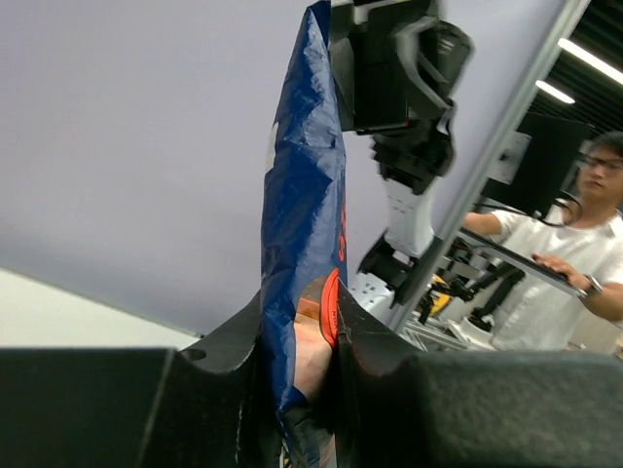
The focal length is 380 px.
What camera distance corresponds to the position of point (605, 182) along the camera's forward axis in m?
1.166

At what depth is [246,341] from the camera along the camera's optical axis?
0.273ft

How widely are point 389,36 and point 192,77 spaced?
1.663 feet

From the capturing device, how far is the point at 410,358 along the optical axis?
0.040m

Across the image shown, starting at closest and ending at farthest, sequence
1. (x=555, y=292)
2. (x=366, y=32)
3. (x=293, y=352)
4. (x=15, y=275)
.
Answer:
1. (x=293, y=352)
2. (x=366, y=32)
3. (x=15, y=275)
4. (x=555, y=292)

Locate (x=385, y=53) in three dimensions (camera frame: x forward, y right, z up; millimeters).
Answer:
(290, 56, 142)

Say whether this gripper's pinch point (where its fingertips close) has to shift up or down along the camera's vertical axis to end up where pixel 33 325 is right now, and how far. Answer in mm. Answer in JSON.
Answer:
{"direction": "down", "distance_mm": 115}

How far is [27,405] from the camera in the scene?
31mm

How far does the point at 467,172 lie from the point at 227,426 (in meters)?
0.790

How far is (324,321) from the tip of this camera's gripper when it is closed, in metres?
0.059

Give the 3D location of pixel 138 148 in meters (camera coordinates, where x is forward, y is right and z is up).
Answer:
(0.711, -0.328, 0.167)

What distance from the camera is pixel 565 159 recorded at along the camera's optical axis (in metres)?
0.775

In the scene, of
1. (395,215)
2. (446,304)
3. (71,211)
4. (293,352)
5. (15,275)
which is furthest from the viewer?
(446,304)

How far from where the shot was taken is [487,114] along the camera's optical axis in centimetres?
72.8

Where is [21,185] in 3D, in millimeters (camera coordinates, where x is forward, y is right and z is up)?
(707, -549, 98)

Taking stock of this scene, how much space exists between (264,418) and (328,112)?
0.250 feet

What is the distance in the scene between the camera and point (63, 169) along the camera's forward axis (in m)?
0.707

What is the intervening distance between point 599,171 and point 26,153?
1507mm

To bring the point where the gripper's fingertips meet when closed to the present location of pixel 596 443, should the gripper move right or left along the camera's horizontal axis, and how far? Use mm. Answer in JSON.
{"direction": "right", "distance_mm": 24}

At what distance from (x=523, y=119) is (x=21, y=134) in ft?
3.285

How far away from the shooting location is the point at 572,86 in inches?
132.04

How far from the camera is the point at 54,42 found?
0.650 m

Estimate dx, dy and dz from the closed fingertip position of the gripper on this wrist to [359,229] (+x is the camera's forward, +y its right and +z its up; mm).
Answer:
(663, 102, 36)

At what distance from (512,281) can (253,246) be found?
1000 millimetres

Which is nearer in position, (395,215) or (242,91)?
(395,215)

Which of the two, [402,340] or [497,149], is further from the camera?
[497,149]

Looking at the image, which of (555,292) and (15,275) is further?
(555,292)
